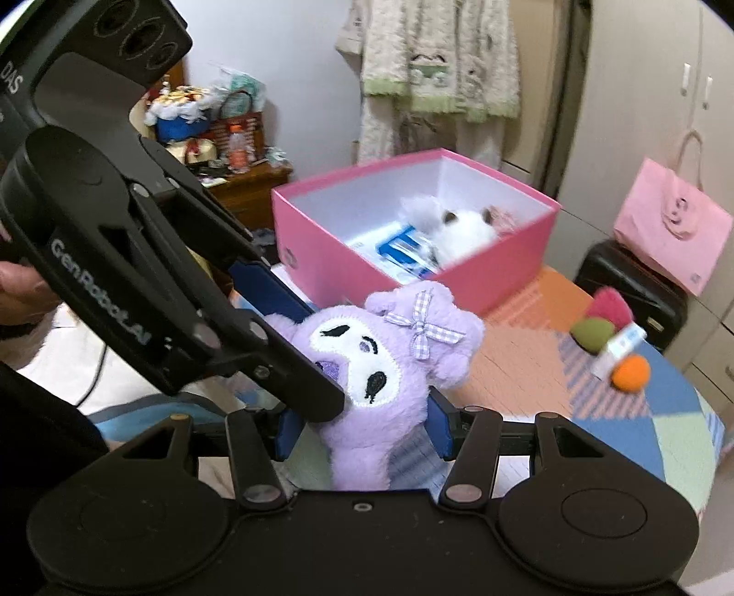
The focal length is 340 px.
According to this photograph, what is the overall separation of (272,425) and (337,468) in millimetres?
42

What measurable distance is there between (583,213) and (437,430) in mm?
1117

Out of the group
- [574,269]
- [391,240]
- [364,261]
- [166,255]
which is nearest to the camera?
[166,255]

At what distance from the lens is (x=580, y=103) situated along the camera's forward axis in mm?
734

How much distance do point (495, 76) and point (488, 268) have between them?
990mm

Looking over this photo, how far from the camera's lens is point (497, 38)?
768 mm

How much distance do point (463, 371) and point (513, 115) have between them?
116.4 centimetres

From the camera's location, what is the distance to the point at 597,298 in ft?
1.132

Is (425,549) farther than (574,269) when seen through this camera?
No

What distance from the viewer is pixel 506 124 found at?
1082 mm

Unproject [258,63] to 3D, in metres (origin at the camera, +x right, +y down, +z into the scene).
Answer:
(-0.426, -1.056, 1.080)

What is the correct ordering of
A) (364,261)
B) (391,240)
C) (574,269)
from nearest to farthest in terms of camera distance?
(364,261) < (391,240) < (574,269)

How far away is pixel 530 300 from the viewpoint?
1.299 feet

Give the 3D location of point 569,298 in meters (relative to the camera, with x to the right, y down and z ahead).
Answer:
(0.281, -0.027, 0.403)

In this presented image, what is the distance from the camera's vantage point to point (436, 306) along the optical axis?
0.498 feet

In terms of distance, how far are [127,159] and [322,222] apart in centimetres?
32.4

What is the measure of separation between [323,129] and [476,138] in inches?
28.54

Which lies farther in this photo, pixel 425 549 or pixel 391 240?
pixel 391 240

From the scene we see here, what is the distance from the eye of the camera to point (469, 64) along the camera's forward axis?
829 millimetres

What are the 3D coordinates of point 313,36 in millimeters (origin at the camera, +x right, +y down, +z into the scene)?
(-208, -1217, 1090)

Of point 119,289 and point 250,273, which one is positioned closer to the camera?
point 119,289

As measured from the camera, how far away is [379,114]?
0.920m

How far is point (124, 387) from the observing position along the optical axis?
0.554 meters
